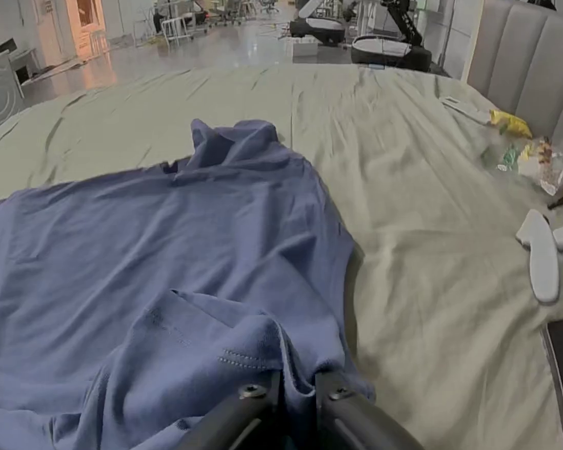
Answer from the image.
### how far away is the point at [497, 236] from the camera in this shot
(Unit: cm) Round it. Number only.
32

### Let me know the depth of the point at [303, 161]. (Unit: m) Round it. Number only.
0.41

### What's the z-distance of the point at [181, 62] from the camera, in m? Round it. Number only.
3.22

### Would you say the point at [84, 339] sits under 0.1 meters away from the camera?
no

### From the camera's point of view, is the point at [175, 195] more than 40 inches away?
no

